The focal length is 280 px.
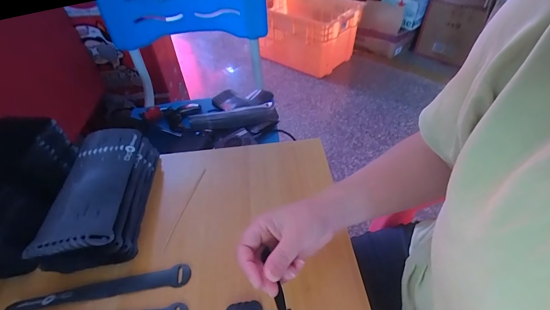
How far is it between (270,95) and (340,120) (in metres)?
0.769

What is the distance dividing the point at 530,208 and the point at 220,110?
0.673 m

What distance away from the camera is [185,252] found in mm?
385

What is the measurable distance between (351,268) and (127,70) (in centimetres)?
130.8

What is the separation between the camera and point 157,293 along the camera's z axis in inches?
13.29

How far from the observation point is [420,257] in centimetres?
34.5

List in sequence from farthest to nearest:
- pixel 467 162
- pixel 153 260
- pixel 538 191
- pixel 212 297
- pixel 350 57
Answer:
pixel 350 57, pixel 153 260, pixel 212 297, pixel 467 162, pixel 538 191

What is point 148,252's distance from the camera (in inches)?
15.05

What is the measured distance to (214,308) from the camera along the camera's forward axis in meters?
0.326

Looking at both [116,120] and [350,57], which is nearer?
[116,120]

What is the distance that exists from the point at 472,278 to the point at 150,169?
0.456m

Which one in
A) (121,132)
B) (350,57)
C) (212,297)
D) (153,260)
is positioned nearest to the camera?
(212,297)

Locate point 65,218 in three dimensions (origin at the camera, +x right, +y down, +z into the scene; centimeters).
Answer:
(-26.1, 8.0, 36.1)

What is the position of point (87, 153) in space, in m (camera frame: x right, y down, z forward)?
(-0.292, -0.003, 0.449)

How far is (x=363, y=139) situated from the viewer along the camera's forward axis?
1359mm

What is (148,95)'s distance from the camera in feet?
3.029

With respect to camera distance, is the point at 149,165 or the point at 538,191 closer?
the point at 538,191

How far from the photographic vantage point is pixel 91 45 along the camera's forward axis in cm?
125.6

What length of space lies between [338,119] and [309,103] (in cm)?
22.0

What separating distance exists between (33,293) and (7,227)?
0.087 m

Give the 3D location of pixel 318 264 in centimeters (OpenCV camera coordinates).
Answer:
(5.3, 13.1, 33.9)

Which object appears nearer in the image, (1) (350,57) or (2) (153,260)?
(2) (153,260)

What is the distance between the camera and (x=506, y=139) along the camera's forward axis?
18.7 cm
